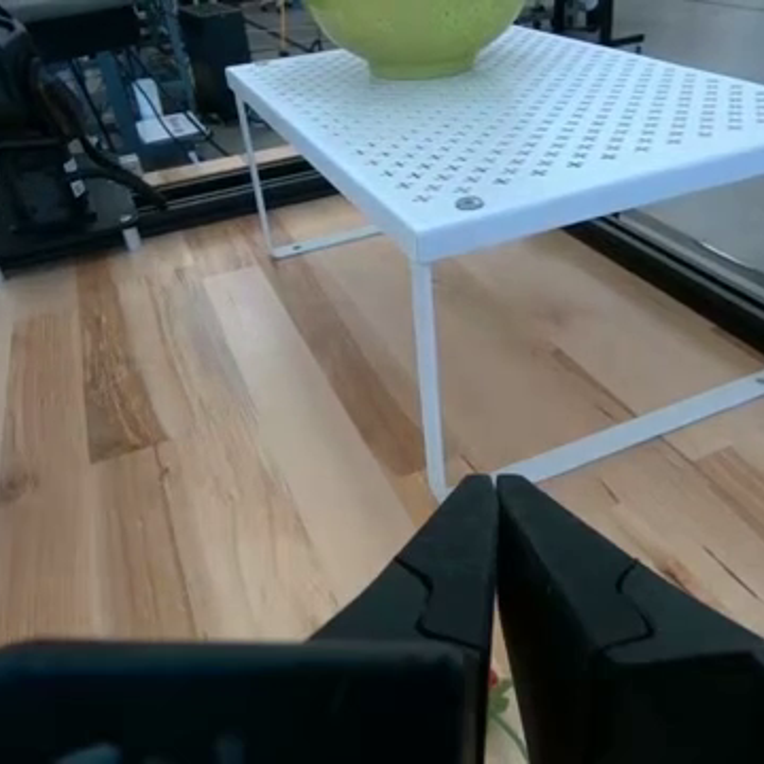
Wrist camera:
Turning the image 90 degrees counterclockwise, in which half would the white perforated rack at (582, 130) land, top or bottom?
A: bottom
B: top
B: top
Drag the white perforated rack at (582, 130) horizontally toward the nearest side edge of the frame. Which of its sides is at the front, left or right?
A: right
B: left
A: right
